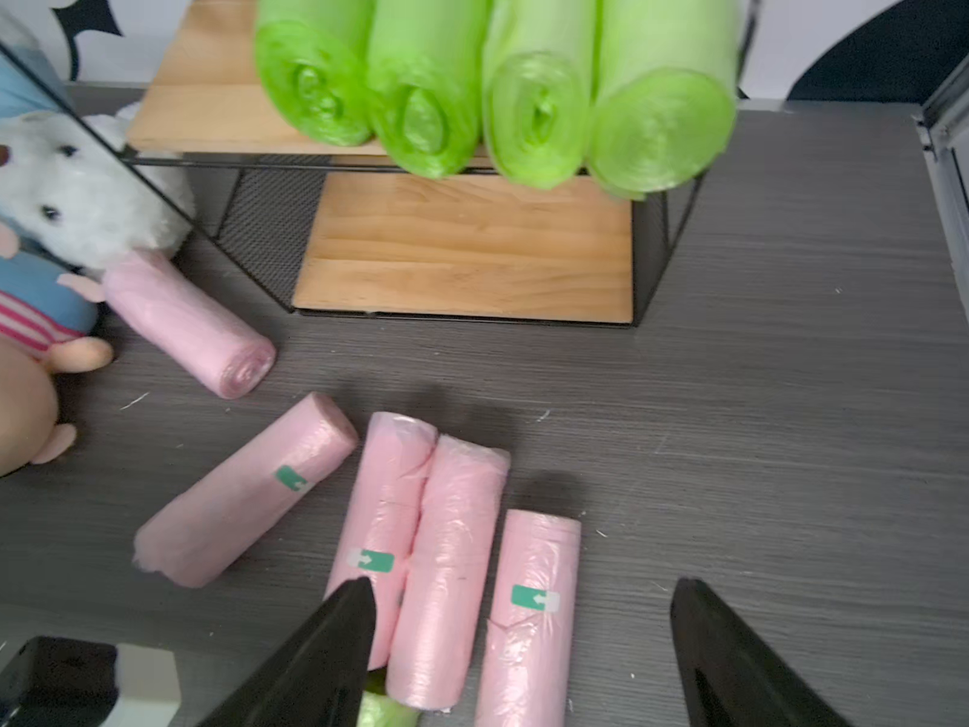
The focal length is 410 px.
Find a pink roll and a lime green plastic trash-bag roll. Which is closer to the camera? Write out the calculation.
Pink roll: at (218, 518), depth ~ 25.7 cm
Lime green plastic trash-bag roll: at (666, 74), depth ~ 12.6 cm
Depths: 12.6 < 25.7
Answer: lime green plastic trash-bag roll
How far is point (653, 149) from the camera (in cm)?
14.7
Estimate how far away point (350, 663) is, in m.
0.089
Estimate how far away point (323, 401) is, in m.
0.289
